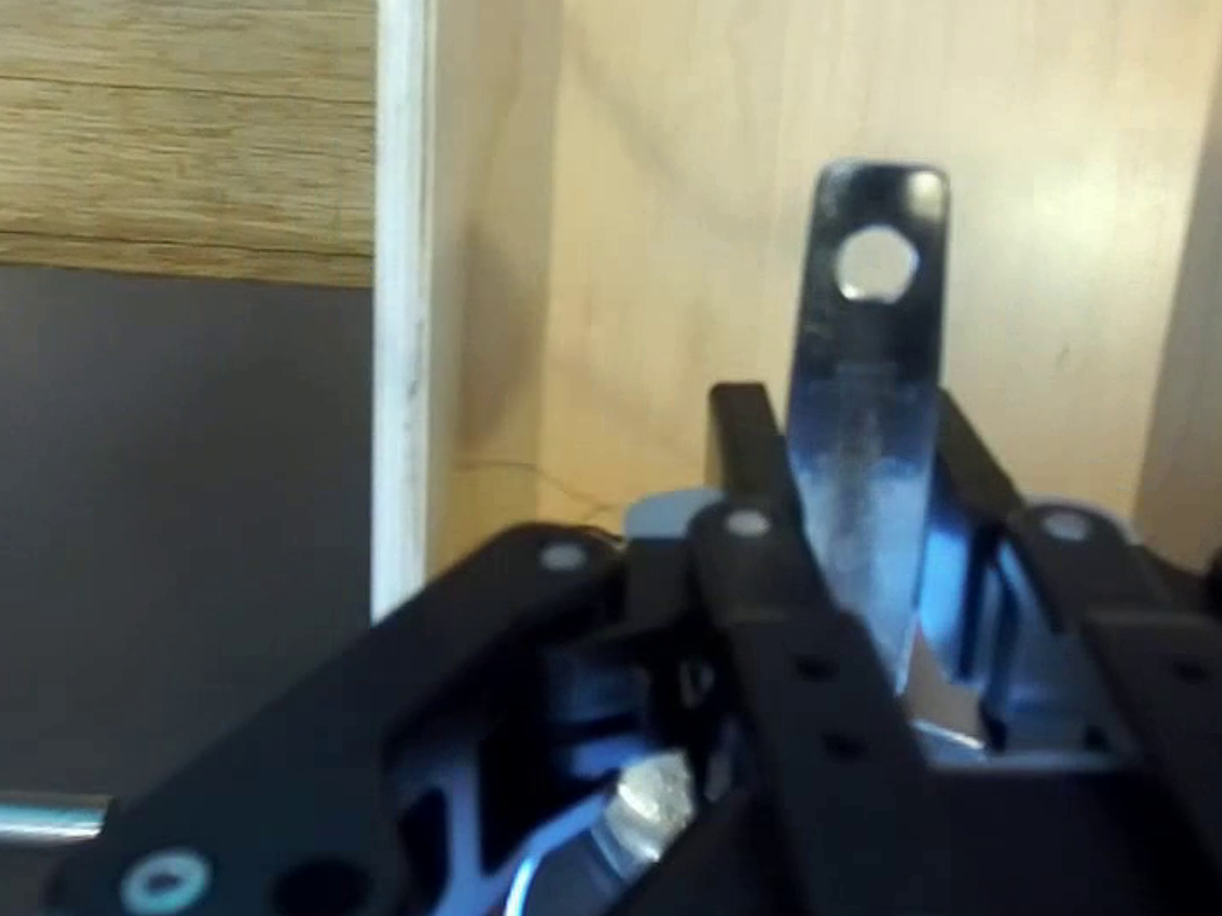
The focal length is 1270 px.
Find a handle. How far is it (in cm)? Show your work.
Pixel: (870, 348)
Endpoints: (789, 420), (939, 428)
Size in pixels = sqrt((939 - 789)^2 + (428 - 420)^2) = 150 px
Actual size ≈ 1.8 cm
Distance = focal length * actual size / size in pixels = 1270 * 1.8 / 150 = 15.2 cm
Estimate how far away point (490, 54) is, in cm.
34.3
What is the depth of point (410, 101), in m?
0.274
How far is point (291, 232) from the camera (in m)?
1.190
